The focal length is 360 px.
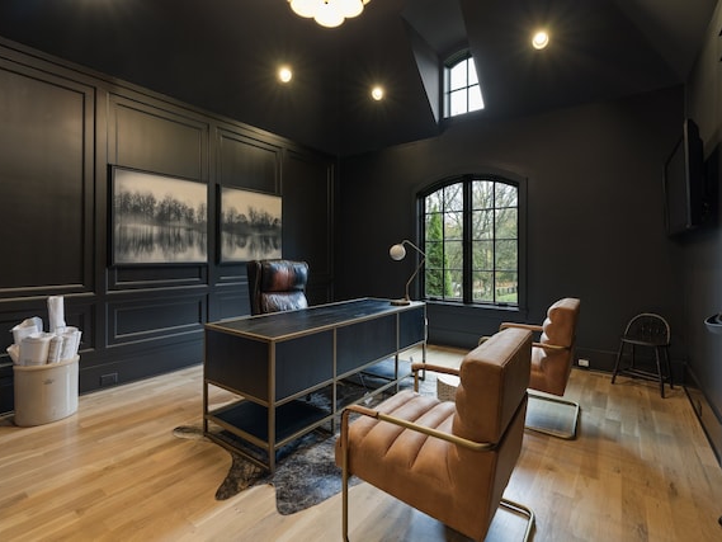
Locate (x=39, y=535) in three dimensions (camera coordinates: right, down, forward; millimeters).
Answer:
(-1412, 1166, 1635)

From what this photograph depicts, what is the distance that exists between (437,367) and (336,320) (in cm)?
91

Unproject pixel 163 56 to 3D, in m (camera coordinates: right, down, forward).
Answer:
(-1.91, -2.08, 3.54)

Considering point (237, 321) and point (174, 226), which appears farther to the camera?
point (174, 226)

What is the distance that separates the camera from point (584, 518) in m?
1.64

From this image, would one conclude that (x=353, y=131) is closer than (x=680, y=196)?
No

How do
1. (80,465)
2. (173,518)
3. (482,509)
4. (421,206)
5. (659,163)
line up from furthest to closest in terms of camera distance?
(421,206) > (659,163) > (80,465) > (173,518) > (482,509)

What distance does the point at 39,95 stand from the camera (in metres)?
3.00

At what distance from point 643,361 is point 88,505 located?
4.55 meters

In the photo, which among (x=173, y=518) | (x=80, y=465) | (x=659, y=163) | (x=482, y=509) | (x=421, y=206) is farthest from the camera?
(x=421, y=206)

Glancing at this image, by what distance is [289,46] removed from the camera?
422cm

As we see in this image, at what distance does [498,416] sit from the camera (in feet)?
3.72

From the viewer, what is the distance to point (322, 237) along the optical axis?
5.74 metres

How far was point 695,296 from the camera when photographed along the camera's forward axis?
278cm

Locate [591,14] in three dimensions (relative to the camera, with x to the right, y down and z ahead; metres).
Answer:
(2.16, -2.39, 3.22)

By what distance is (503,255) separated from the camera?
14.6 feet

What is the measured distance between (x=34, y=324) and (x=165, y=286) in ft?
3.65

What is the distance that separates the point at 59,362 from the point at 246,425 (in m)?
1.62

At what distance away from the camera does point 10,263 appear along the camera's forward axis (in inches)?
114

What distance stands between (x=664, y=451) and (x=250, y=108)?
510 cm

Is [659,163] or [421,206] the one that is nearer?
[659,163]

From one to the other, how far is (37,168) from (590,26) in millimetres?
5051

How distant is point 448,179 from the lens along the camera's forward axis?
486 centimetres
